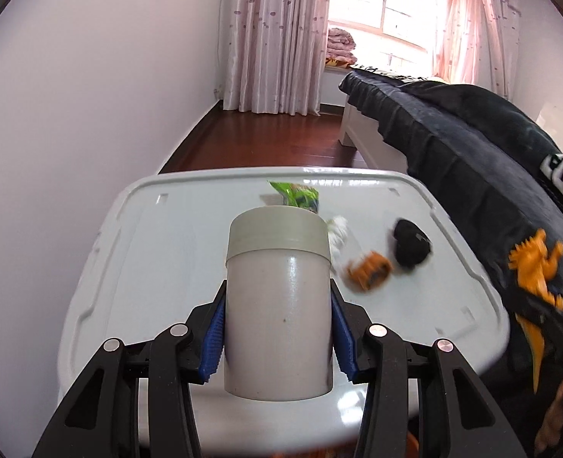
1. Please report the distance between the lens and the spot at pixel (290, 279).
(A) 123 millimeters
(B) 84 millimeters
(B) 84 millimeters
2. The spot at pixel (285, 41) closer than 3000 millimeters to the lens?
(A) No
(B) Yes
(B) Yes
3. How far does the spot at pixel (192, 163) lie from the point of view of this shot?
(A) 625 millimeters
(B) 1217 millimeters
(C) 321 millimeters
(B) 1217 millimeters
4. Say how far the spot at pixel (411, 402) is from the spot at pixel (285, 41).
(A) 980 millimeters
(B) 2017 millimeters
(B) 2017 millimeters
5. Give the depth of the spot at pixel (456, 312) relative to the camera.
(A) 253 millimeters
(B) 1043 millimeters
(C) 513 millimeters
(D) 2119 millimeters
(A) 253 millimeters
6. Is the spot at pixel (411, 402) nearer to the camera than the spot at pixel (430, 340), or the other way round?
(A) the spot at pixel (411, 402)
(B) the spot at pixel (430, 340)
(A) the spot at pixel (411, 402)
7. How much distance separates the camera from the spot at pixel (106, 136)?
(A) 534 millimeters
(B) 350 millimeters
(A) 534 millimeters
